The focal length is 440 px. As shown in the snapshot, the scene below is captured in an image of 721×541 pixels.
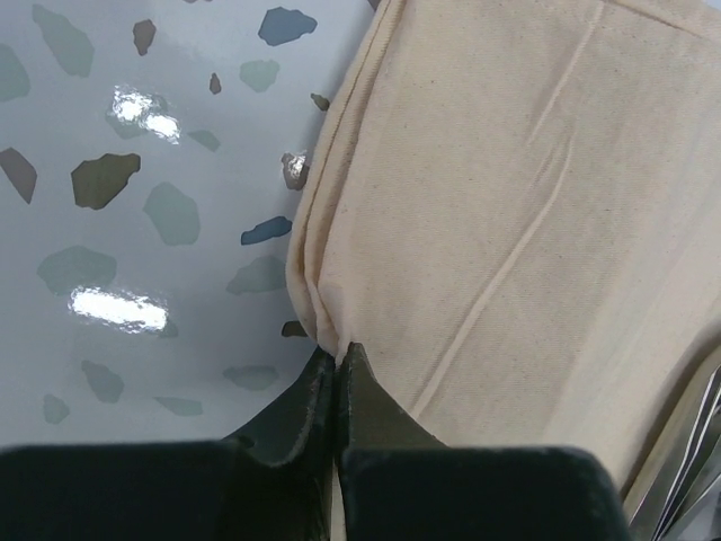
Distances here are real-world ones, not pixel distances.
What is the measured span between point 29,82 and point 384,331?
120 mm

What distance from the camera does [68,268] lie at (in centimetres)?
12.3

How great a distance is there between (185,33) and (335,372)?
0.098 metres

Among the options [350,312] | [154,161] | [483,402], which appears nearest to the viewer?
[154,161]

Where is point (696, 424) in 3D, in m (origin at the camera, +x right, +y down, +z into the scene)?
(0.148, 0.067, 0.195)

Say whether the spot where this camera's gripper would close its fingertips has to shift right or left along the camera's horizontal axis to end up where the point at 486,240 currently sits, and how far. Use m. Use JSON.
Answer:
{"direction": "right", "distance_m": 0.049}

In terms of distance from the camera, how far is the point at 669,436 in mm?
196

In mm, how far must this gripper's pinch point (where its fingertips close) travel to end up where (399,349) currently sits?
20

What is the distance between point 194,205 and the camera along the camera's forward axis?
12.8cm

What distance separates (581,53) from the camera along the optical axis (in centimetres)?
14.1

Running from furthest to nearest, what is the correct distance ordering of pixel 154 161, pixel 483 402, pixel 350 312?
pixel 483 402, pixel 350 312, pixel 154 161

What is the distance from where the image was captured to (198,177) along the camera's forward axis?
12.6cm

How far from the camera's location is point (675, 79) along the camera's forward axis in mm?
152

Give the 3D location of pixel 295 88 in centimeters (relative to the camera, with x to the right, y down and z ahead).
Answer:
(-2.1, -5.4, 12.6)

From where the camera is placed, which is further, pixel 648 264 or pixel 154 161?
pixel 648 264

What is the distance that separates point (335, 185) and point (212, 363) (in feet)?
0.229

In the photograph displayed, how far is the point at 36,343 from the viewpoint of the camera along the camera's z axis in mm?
127

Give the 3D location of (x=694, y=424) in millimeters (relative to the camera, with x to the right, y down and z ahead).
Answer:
(147, 67, 195)

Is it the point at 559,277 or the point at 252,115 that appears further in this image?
the point at 559,277

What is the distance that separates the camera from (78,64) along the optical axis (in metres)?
0.111

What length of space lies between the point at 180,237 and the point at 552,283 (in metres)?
0.128

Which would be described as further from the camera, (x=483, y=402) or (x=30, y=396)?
(x=483, y=402)

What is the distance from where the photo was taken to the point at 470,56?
0.436ft

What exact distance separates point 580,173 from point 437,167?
2.13 inches

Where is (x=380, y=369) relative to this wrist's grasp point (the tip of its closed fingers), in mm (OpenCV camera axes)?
(12, 9, 5)

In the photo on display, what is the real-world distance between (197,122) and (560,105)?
114 mm

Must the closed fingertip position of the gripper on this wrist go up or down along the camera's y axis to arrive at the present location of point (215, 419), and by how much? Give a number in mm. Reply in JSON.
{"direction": "down", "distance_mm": 25}
